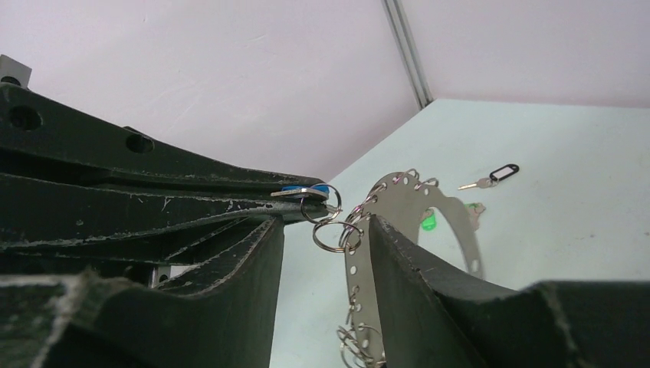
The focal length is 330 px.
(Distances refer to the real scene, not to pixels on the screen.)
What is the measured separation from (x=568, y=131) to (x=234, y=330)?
632 millimetres

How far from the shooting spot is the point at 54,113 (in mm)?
107

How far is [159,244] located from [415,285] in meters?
0.121

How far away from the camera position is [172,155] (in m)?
0.128

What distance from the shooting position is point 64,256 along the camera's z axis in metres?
0.116

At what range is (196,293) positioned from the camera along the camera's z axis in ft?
0.204

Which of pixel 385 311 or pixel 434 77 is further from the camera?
pixel 434 77

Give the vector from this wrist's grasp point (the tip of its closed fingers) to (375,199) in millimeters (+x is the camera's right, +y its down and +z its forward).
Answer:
(24, -10, 16)

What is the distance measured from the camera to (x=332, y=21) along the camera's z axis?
0.732m

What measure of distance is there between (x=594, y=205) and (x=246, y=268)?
47.7cm

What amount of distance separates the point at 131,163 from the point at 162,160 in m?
0.011

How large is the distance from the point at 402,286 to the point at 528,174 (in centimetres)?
50.2

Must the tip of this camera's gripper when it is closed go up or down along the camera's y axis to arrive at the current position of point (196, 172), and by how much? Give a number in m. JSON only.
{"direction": "up", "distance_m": 0.022}

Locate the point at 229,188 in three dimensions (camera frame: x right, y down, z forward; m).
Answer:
(-0.040, 0.001, 0.134)

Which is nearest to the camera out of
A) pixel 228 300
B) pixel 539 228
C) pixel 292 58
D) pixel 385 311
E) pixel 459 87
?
pixel 228 300

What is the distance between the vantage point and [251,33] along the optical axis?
66.0 cm

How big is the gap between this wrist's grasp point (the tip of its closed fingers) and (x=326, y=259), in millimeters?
417

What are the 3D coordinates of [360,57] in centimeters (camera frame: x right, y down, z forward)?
(7.9, -30.7, 78.9)

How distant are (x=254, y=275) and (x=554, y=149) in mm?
573

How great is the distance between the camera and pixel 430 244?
47.5 cm

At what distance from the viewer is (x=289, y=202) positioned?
14.1cm

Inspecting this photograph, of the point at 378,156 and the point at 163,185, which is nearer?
the point at 163,185

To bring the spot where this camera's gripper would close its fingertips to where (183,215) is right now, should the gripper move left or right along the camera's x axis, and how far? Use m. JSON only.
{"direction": "left", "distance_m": 0.054}

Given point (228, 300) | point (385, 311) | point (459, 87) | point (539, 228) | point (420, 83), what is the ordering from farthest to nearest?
1. point (420, 83)
2. point (459, 87)
3. point (539, 228)
4. point (385, 311)
5. point (228, 300)

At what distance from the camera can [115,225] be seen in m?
0.113

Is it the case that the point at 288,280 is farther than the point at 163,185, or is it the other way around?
the point at 288,280

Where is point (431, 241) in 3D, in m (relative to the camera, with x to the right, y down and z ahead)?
(0.152, 0.081, 0.480)
